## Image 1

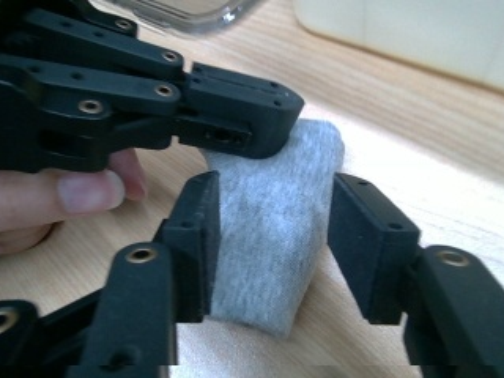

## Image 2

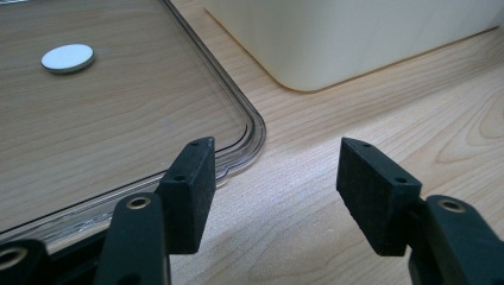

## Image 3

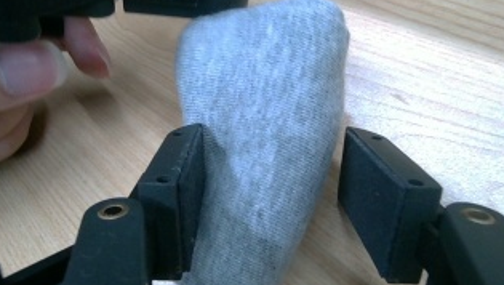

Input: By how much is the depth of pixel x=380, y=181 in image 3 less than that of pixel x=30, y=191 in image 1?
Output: 2.8 centimeters.
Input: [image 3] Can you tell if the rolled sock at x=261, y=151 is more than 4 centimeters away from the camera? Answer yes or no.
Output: Yes.
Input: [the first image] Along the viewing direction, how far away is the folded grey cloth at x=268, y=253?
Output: 9.6 centimeters.
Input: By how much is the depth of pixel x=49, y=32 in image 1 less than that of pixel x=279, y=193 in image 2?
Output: 3.0 centimeters.
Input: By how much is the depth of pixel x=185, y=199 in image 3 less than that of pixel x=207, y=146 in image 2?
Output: 2.1 centimeters.
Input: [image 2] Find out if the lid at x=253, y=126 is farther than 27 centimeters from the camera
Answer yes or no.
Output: No.
